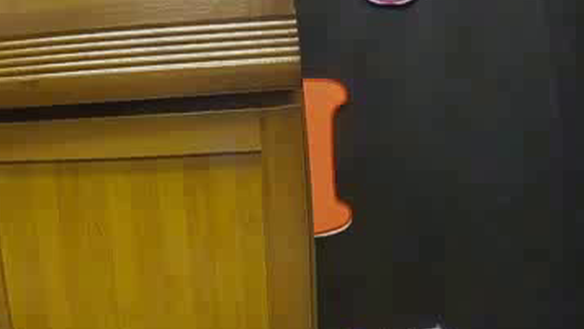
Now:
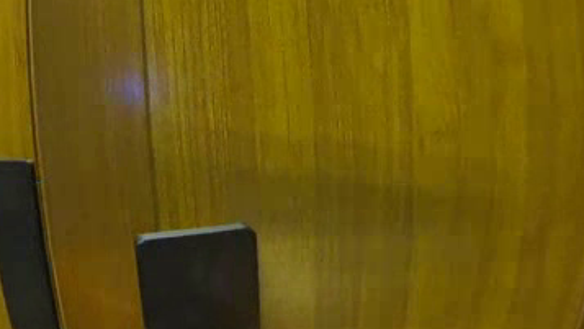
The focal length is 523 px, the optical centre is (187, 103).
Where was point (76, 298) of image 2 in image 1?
out of view
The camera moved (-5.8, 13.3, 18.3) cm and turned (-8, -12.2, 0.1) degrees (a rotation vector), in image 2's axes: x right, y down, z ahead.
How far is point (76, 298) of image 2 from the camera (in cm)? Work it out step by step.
In image 1: out of view, so can't triangulate
Depth by eye ≈ 17.8 cm
